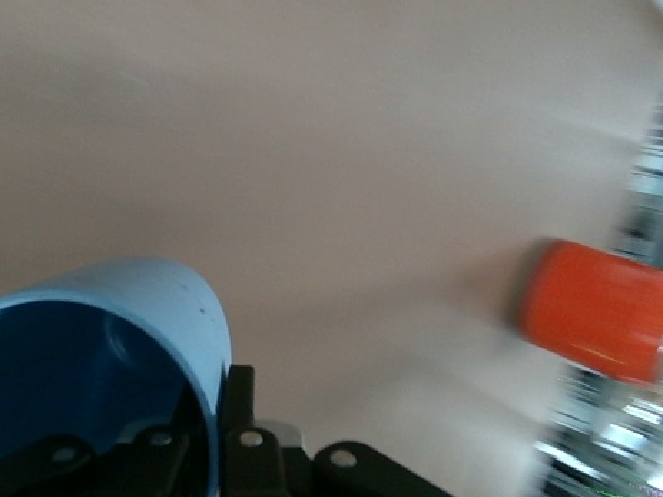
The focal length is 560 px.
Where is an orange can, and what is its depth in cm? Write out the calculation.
Pixel: (602, 310)
Opposite edges: (581, 364), (621, 258)
Size in the image = sqrt((621 - 581)**2 + (364 - 258)**2) = 113 px
Physical size ~ 16.3 cm
Depth = focal length * physical size / size in the image = 560 * 16.3 / 113 = 80.8 cm
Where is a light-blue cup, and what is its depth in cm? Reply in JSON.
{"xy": [89, 354], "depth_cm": 21.8}
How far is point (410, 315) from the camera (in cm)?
64.2
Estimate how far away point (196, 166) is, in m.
0.37
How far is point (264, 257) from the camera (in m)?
0.44
